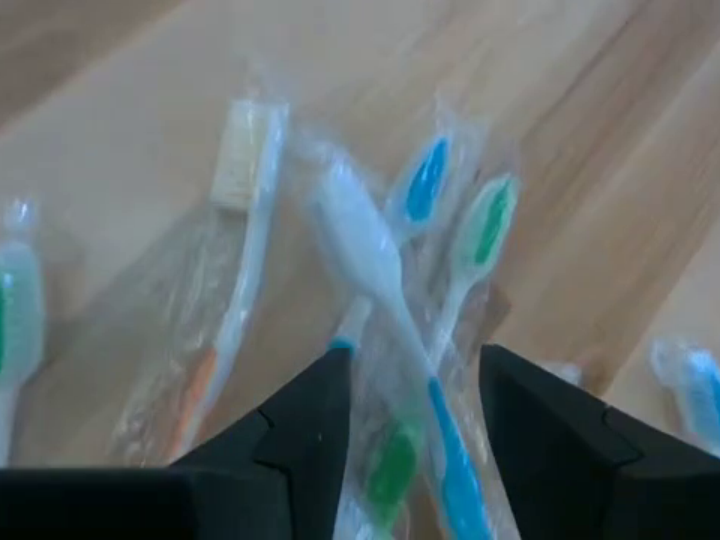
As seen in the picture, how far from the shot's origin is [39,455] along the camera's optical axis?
11.2 cm

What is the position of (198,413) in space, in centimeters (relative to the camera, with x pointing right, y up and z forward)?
(-4.0, -3.6, 12.2)

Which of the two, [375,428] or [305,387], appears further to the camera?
[375,428]

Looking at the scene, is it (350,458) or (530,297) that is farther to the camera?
(530,297)

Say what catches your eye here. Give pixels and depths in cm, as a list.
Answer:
- blue-handled toothbrush (447,449): 13.2 cm

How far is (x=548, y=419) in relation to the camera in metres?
0.073

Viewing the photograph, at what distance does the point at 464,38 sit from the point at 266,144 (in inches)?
3.02

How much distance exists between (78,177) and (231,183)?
0.119 feet

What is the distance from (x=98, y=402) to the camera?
0.381ft

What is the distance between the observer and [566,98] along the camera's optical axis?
0.166m

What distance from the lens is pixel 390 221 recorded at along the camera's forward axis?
138mm

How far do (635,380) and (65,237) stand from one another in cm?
17.4

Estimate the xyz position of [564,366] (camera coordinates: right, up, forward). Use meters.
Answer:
(0.065, -0.031, 0.152)

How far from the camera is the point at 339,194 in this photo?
5.41 inches

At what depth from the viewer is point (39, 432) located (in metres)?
0.112

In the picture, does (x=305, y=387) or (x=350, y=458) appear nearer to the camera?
(x=305, y=387)

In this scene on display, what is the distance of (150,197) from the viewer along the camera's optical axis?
0.412 feet

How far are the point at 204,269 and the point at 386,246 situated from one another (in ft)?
0.159
